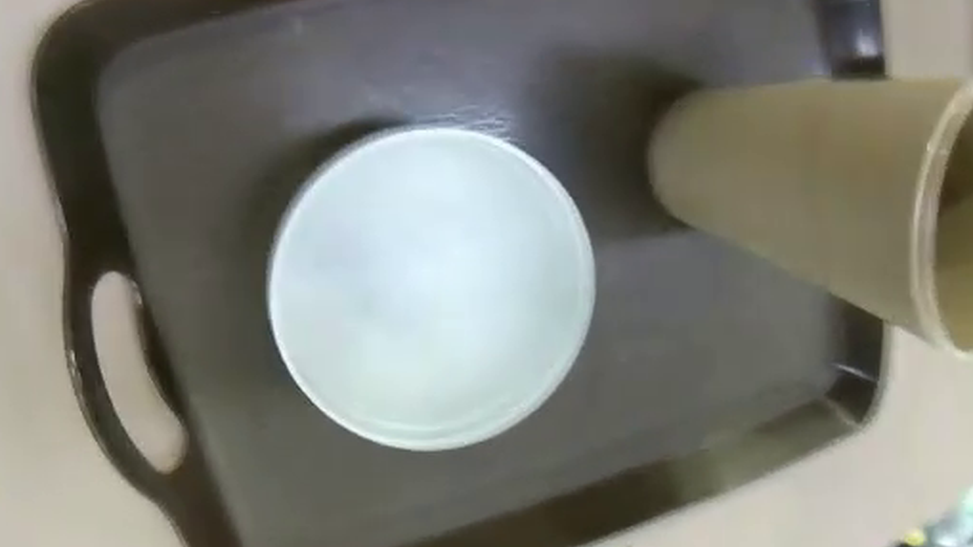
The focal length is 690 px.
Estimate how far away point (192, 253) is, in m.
0.257
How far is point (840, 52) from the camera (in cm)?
30.7
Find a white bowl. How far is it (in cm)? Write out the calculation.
Location: (429, 284)
Opposite edges: (268, 288), (593, 288)
Size in pixels = 593 - 268 = 325 px
True size ≈ 11.8 cm
Distance = focal length × true size / size in pixels = 690 × 11.8 / 325 = 25.1 cm
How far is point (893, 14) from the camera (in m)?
0.321
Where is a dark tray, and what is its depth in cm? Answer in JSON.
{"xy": [195, 90], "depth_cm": 23.6}
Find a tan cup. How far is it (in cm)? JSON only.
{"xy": [897, 192], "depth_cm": 16.1}
